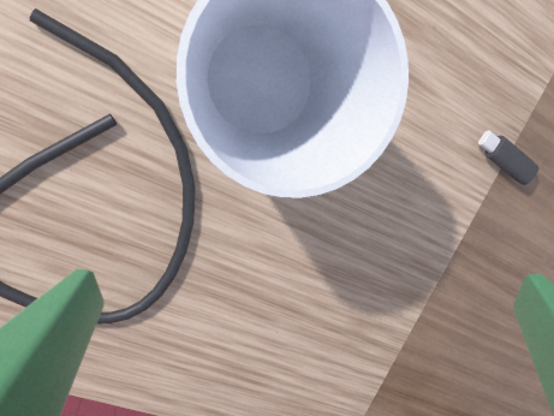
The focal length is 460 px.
distance from camera to the plug near [508, 158]	28.4 cm
distance from camera to the cup near [292, 85]	25.2 cm
shallower of the spot at pixel [130, 297] and the spot at pixel [329, 405]	the spot at pixel [130, 297]
the spot at pixel [502, 321] distance to camera	33.2 cm
camera range to the spot at pixel [524, 198]	30.8 cm
distance the spot at pixel [524, 198] to the plug near [508, 158]	4.2 cm
the spot at pixel [239, 352] distance from lens	29.1 cm
